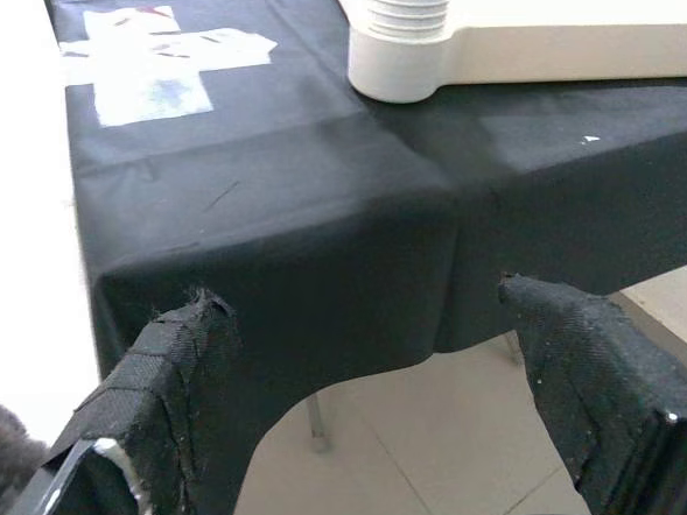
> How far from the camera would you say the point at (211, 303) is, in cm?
9.4 cm from the camera.
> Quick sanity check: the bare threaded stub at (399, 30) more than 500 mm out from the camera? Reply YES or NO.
NO
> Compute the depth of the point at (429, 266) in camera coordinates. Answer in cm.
Approximately 24.7 cm.
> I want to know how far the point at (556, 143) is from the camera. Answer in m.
Approximately 0.268 m.
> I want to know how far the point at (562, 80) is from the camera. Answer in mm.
I'd say 320 mm.
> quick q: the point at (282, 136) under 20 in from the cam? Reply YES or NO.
YES
